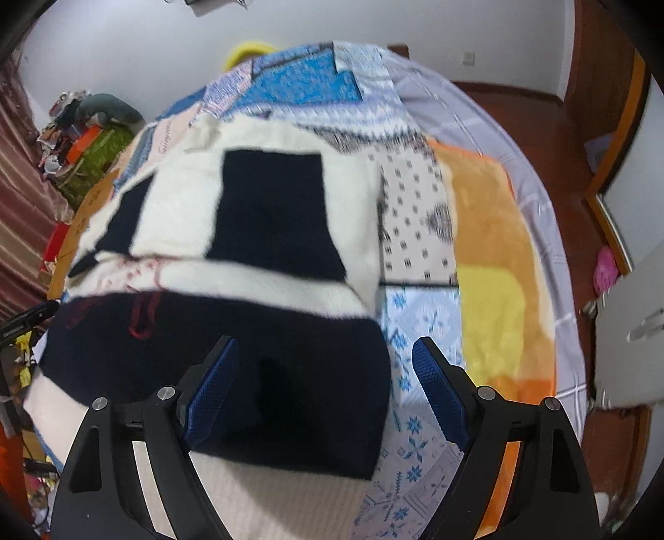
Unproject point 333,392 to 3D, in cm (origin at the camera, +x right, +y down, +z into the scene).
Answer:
(0.5, 6.6, 13.4)

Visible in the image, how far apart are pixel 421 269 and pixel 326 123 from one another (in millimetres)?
243

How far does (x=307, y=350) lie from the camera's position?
0.144 meters

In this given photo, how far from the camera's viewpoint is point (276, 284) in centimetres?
17.4

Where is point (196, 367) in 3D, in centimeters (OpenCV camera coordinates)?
(-4.7, 3.3, 8.1)

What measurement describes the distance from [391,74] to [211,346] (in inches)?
22.39

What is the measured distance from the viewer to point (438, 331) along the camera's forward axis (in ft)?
0.682

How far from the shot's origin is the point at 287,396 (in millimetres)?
127

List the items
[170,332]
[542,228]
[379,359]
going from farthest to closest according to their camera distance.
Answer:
1. [542,228]
2. [379,359]
3. [170,332]

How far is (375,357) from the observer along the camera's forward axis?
15.6 centimetres

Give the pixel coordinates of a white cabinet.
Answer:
(631,324)

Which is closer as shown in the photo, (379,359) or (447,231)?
(379,359)

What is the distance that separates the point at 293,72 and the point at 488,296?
60.3 centimetres

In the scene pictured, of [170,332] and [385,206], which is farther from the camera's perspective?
[385,206]

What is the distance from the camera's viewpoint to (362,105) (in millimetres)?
345

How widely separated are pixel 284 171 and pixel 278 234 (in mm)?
77

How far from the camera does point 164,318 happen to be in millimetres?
130

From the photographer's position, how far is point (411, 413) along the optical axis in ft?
0.516
